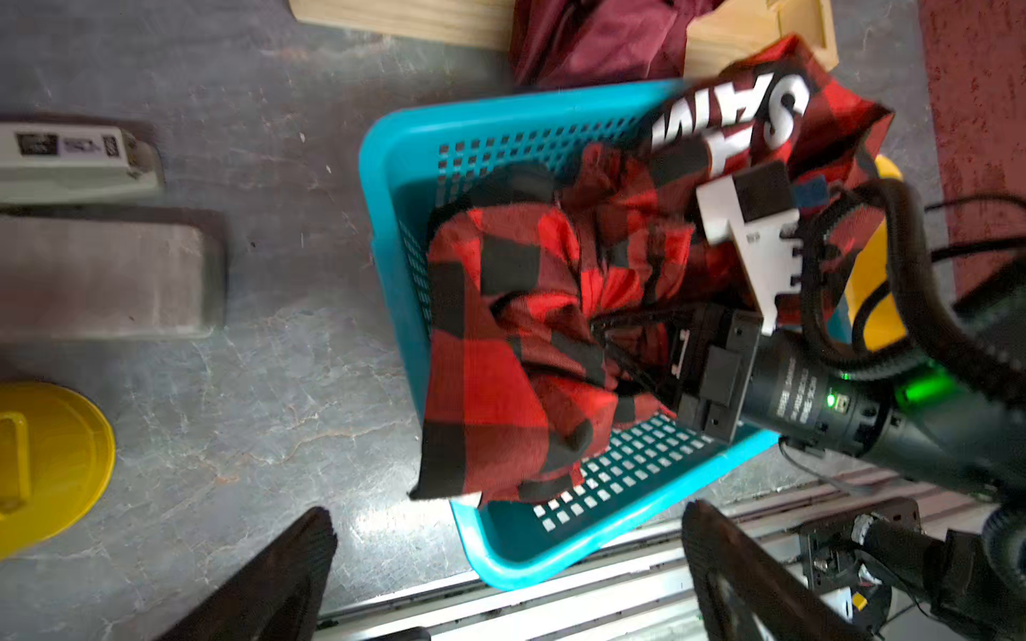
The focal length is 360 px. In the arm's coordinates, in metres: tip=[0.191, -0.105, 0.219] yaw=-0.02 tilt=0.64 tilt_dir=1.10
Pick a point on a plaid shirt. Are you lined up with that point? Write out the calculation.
Plaid shirt: at (500, 356)
Going straight down, the gripper lands at: (474, 471)
Gap right in the picture ≈ 0.013 m
Gap up in the picture ≈ 0.041 m
Picture right, in the arm's axes = (cos(yaw), sin(yaw)) = (cos(-0.02), sin(-0.02)) = (1.000, -0.020)
Picture up, in the arm's axes = (-sin(yaw), cos(yaw)) = (0.020, 1.000)
Move = gap right × picture right + gap up × picture up = 0.013 × (1.000, -0.020) + 0.041 × (0.020, 1.000) = (0.014, 0.041) m
Target = tip + move = (0.191, -0.105) + (0.014, 0.041) = (0.205, -0.064) m
Length of the move = √(0.014² + 0.041²) = 0.043 m
Lined up (within 0.02 m)? 0.043 ≥ 0.02, so no
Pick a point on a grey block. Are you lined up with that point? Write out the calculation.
Grey block: at (100, 278)
Going straight down, the gripper lands at: (474, 471)
Gap right in the picture ≈ -0.197 m
Gap up in the picture ≈ 0.085 m
Picture right, in the arm's axes = (cos(yaw), sin(yaw)) = (cos(-0.02), sin(-0.02)) = (1.000, -0.020)
Picture up, in the arm's axes = (-sin(yaw), cos(yaw)) = (0.020, 1.000)
Move = gap right × picture right + gap up × picture up = -0.197 × (1.000, -0.020) + 0.085 × (0.020, 1.000) = (-0.195, 0.089) m
Target = tip + move = (0.191, -0.105) + (-0.195, 0.089) = (-0.004, -0.016) m
Length of the move = √((-0.195)² + 0.089²) = 0.214 m
Lined up (within 0.02 m)? 0.214 ≥ 0.02, so no
